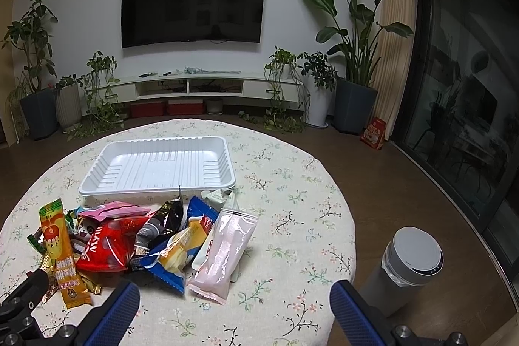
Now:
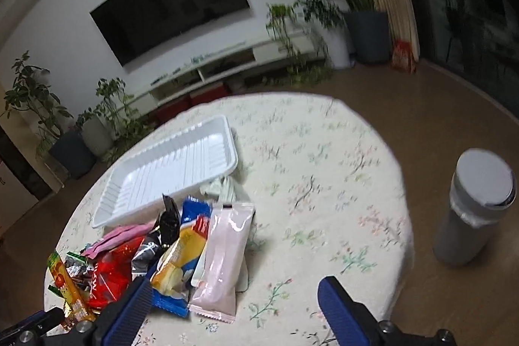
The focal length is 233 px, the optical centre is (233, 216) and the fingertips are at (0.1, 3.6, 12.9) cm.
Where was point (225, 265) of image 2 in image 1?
[229, 257]
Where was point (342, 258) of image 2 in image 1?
[308, 272]
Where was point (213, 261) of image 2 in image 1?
[219, 252]
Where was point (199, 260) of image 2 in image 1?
[200, 249]
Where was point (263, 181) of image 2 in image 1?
[251, 204]
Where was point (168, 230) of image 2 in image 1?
[173, 218]
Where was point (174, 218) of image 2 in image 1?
[181, 209]
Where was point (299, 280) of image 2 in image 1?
[278, 281]
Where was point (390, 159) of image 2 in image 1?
[349, 216]
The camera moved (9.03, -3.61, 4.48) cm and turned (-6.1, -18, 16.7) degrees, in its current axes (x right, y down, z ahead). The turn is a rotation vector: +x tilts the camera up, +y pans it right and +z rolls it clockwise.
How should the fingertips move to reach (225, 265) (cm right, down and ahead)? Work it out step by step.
Same point in image 1: (229, 257)
Lens distortion: small
Without the rotation = (229, 257) rotated by (6.1, 18, -16.7) degrees = (312, 222)
Parallax in x = 312 - 225 = 87 px
Pixels from centre = 312 - 233 = 79 px
Depth = (focal length · move right - pixels from centre · move ahead) / parallax = (233 · 9.03 - 79 · 4.48) / 87 = (2103.99 - 353.92) / 87 = 1750.07 / 87 = 20.1 cm
Right of the camera = (x - centre x) · depth / focal length = (225 - 233) · 20.1 / 233 = -0.7 cm
Down from the camera = (y - centre y) · depth / focal length = (265 - 216) · 20.1 / 233 = 4.2 cm
From the fingertips = (right, down, depth) - fingertips = (-0.7, 4.2, 20.1) - (0.1, 3.6, 12.9) = (-0.8, 0.6, 7.2) cm
Between the fingers? no
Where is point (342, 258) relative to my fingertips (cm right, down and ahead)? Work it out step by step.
Same point in image 1: (308, 272)
Lens distortion: large, but it mostly cancels out here
Without the rotation = (308, 272) rotated by (6.1, 18, -16.7) degrees = (411, 215)
Parallax in x = 411 - 342 = 69 px
Pixels from centre = 411 - 233 = 178 px
Depth = (focal length · move right - pixels from centre · move ahead) / parallax = (233 · 9.03 - 178 · 4.48) / 69 = (2103.99 - 797.44) / 69 = 1306.55 / 69 = 18.9 cm
Right of the camera ≈ 9.7 cm
Down from the camera ≈ 3.8 cm
From the fingertips = (right, down, depth) - fingertips = (9.7, 3.8, 18.9) - (0.1, 3.6, 12.9) = (9.6, 0.2, 6.0) cm
Between the fingers? no
